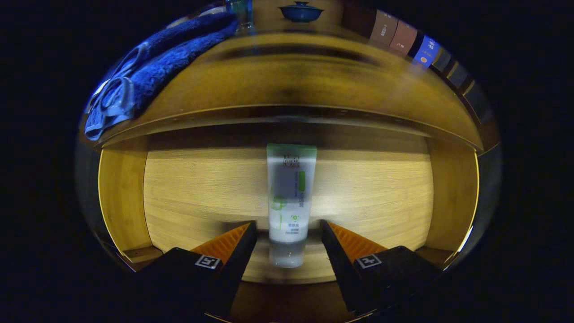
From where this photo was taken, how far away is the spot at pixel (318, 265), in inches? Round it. 6 inches
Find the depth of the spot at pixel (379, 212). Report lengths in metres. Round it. 0.15 metres
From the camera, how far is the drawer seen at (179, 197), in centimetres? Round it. 15 centimetres
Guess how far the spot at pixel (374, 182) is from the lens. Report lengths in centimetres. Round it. 15 centimetres
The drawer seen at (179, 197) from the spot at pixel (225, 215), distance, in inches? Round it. 3 inches
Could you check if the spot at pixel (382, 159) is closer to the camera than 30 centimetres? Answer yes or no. Yes
